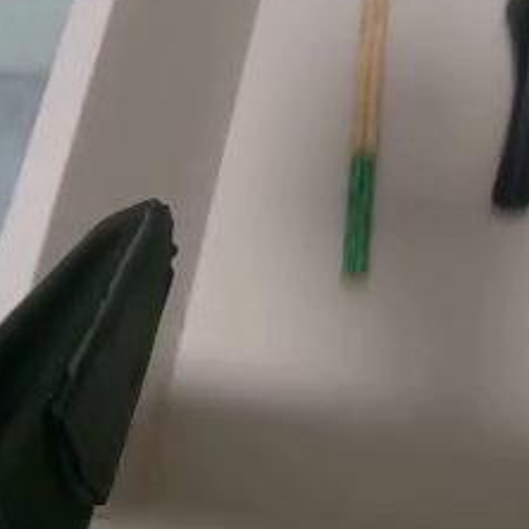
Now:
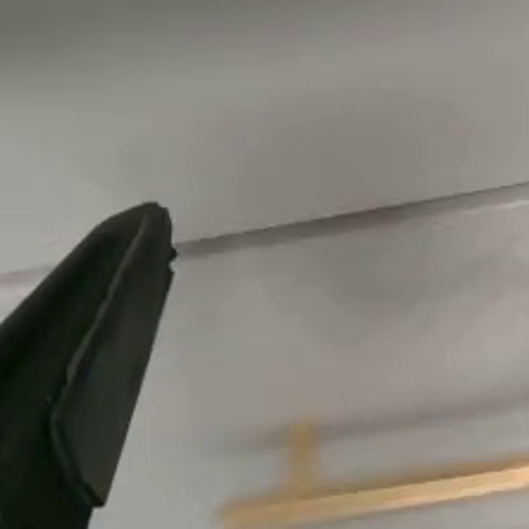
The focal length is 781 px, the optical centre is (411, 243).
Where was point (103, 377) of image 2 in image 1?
on the gripper
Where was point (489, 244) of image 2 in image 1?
out of view
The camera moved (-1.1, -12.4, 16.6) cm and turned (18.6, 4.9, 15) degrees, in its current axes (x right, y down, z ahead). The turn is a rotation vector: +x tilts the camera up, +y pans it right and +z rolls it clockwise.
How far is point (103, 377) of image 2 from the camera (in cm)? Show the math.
Match in image 1: it moves with the camera, so can't triangulate
Depth by eye ≈ 10.4 cm
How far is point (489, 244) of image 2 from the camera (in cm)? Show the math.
Match in image 1: out of view, so can't triangulate
Depth by eye ≈ 22.0 cm
